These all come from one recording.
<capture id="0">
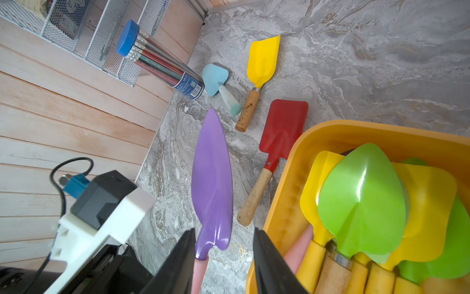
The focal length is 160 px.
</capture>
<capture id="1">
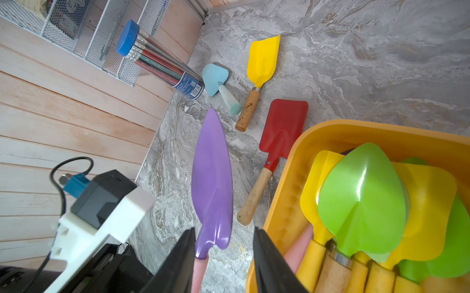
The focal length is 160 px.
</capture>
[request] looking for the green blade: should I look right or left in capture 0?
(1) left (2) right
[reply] 2
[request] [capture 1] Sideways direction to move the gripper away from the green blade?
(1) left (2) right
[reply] 1
